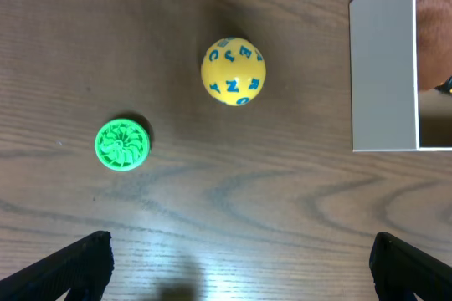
Question: If the green disc started tipping sideways toward the ball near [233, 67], which side of the green disc, left or right as the camera sees it, would need a brace?
Answer: right

Question: If you nudge a selection box from the green disc to the ball on this image using arrow keys, do you press left or right?
Answer: right

Question: With a dark bar growing down from the image's top, would the ball stay uncovered longer than the green disc?
Answer: no

Question: To crop the green disc out of the photo while keeping the ball, which edge should you trim from: top or bottom?
Answer: bottom

